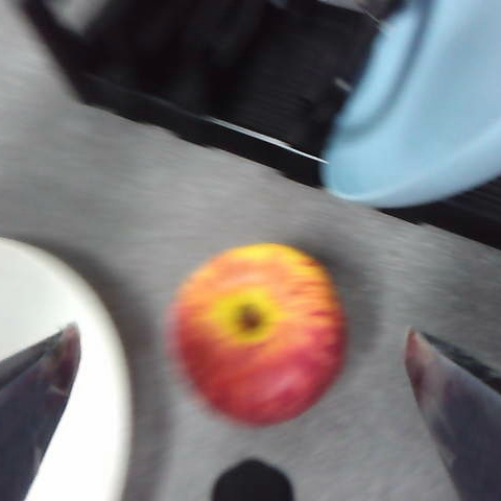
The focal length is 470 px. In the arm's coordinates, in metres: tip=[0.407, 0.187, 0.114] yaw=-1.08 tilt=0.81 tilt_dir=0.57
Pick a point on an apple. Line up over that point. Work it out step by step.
Apple: pixel (259, 336)
Where the gripper would land: (252, 363)
Error right in the picture ≈ 0.002 m
Error up in the picture ≈ 0.009 m
Picture right, in the arm's axes = (cos(yaw), sin(yaw)) = (cos(-1.08), sin(-1.08)) = (0.471, -0.882)
Picture up, in the arm's axes = (-sin(yaw), cos(yaw)) = (0.882, 0.471)
Move = error right * picture right + error up * picture up = 0.002 * (0.471, -0.882) + 0.009 * (0.882, 0.471) = (0.009, 0.002) m
New position = tip + move = (0.407, 0.187) + (0.009, 0.002) = (0.416, 0.189) m
Length of the move = sqrt(0.009^2 + 0.002^2) = 0.009 m
Already lined up (within 0.02 m)? 0.009 < 0.02, so yes
